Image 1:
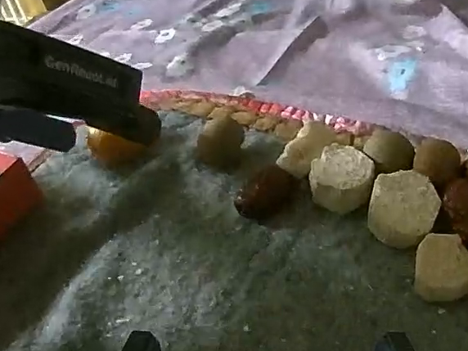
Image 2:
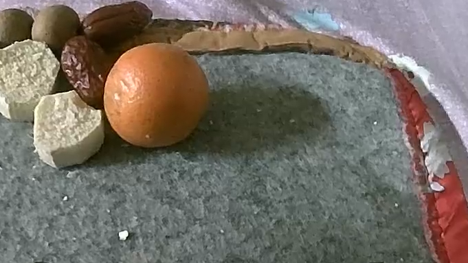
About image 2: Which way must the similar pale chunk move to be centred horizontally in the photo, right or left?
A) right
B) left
A
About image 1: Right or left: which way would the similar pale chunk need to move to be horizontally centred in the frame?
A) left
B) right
A
